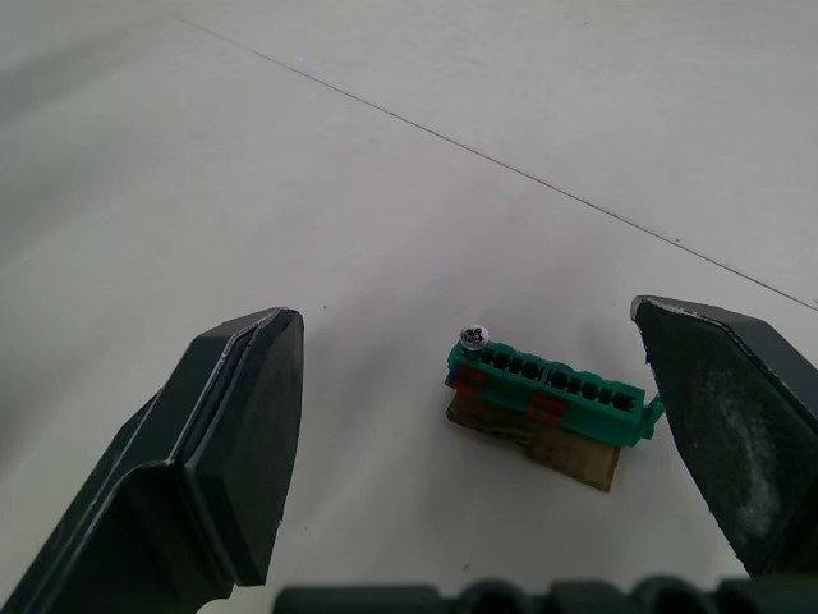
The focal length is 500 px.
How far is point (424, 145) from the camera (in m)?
0.199
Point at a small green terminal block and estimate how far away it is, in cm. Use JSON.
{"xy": [560, 397], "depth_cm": 11.1}
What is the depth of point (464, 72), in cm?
24.7
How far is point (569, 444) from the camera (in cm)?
11.5
